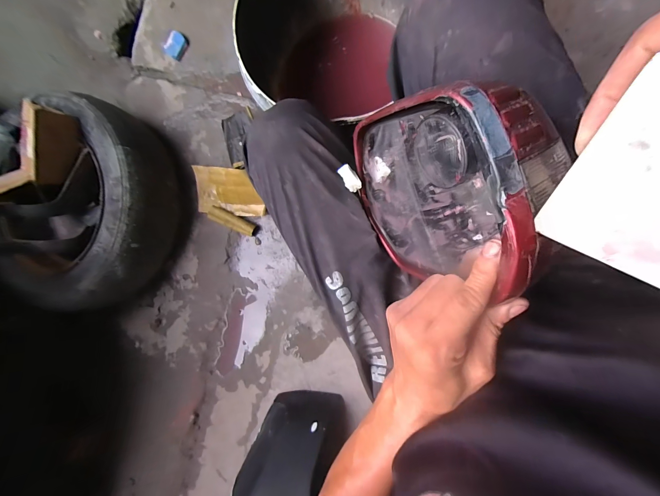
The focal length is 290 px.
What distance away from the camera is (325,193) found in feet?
1.091

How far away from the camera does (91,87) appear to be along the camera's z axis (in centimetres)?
100.1

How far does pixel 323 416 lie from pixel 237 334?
333 mm

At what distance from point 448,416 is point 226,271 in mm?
740

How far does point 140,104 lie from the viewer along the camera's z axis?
0.887 meters

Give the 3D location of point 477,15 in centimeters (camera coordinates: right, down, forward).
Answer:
(12.8, -20.2, 25.1)

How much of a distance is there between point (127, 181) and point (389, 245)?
67.3 centimetres

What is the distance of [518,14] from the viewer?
25.1cm

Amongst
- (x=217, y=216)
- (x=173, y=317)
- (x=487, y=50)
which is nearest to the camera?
(x=487, y=50)

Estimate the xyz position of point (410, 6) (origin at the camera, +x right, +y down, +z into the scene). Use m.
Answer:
(0.079, -0.235, 0.282)

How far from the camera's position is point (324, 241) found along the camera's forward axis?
339 mm

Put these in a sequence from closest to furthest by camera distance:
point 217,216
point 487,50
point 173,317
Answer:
point 487,50
point 217,216
point 173,317

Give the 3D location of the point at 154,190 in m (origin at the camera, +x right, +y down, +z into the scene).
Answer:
(-0.463, -0.152, 0.760)

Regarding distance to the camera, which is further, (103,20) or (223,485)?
(103,20)

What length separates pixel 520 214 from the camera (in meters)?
0.170

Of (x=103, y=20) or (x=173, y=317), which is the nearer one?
(x=173, y=317)

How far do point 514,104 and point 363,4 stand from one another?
20.39 inches

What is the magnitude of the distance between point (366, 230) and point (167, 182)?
0.699 meters

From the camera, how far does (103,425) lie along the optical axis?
104.3 cm

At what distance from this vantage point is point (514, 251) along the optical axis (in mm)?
176

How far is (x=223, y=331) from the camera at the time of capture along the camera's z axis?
85.7cm

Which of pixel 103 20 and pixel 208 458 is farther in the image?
pixel 103 20

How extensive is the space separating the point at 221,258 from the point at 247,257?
79 mm
